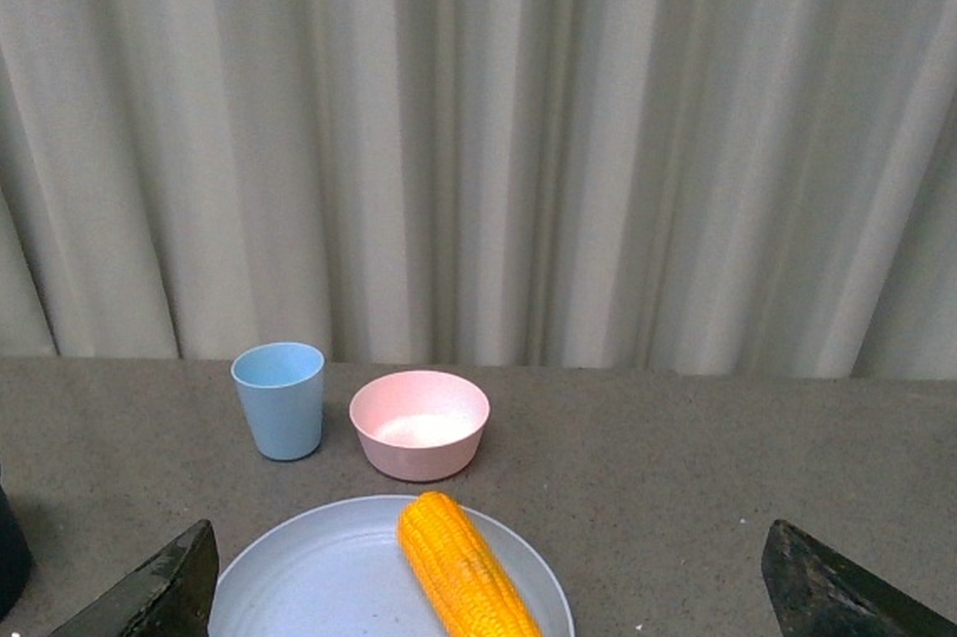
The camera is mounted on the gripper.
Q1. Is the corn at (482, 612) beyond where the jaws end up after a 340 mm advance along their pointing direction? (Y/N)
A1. N

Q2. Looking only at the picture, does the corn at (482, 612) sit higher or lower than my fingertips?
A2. lower

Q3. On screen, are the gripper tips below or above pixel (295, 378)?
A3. below

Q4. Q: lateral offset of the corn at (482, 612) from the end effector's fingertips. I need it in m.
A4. 0.025 m right

